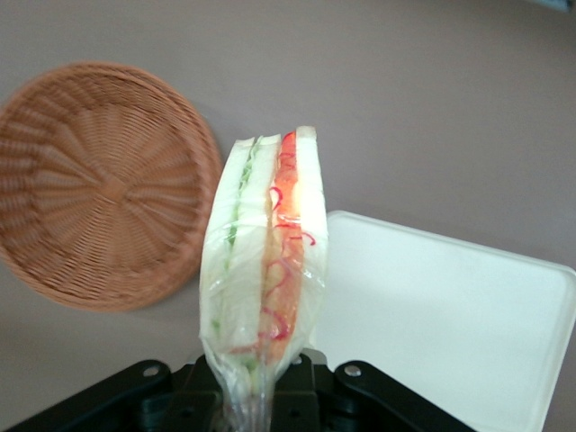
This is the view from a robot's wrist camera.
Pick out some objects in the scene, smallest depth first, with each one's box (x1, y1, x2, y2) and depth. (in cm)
1. brown wicker basket: [0, 63, 221, 310], 44.6 cm
2. white plastic tray: [315, 212, 576, 432], 48.4 cm

